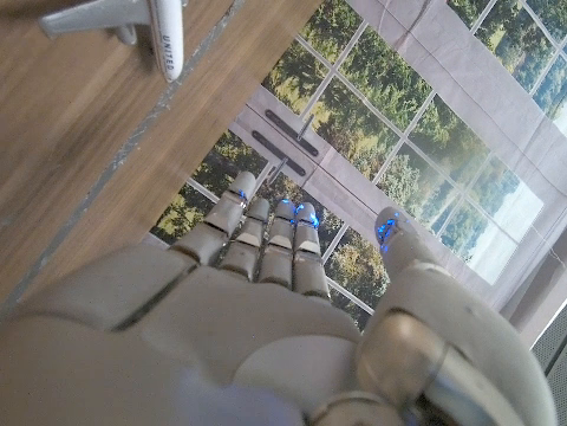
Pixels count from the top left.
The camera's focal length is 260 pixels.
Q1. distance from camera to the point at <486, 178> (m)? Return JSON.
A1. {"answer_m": 0.556}

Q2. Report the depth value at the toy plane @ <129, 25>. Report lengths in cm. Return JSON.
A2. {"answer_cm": 15.7}

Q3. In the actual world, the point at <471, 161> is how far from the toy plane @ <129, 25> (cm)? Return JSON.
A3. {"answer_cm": 64.3}

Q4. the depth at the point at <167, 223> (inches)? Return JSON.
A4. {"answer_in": 20.2}

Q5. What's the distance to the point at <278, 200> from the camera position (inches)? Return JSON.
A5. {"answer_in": 20.7}

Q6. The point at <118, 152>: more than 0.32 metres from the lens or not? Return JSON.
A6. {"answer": false}

